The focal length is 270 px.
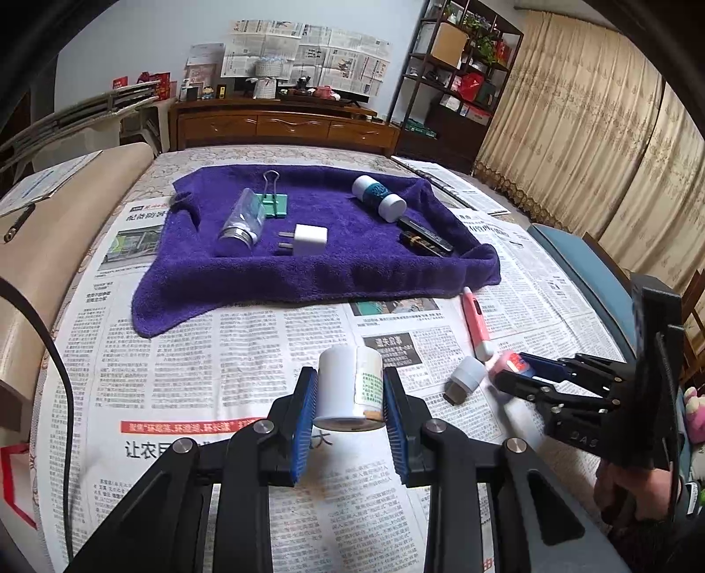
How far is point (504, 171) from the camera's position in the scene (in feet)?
7.103

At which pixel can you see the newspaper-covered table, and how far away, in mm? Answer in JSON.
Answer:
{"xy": [220, 353], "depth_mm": 170}

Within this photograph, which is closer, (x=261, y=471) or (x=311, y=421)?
(x=261, y=471)

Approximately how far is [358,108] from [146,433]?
7.591 feet

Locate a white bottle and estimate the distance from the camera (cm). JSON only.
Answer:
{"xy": [350, 388], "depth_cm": 9.7}

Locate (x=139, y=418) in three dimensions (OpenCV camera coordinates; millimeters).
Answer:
(-131, 70, 122)

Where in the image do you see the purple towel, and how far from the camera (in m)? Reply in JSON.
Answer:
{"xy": [309, 265], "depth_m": 0.198}

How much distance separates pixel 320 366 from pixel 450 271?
189 mm

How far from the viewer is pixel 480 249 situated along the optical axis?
28.5 centimetres

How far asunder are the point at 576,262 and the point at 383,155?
187.1 centimetres

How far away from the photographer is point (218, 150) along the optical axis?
43.7cm

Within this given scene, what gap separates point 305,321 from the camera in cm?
20.6

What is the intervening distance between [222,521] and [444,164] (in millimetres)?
2978

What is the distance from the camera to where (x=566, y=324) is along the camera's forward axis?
11.67 inches

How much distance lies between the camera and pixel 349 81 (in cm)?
159.3

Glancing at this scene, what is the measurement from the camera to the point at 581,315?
32.6cm

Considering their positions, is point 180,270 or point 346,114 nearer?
point 180,270

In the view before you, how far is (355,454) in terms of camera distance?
0.147 meters

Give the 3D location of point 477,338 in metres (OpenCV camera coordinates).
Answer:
(0.117, 0.028, 0.224)

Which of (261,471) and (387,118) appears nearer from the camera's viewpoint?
(261,471)
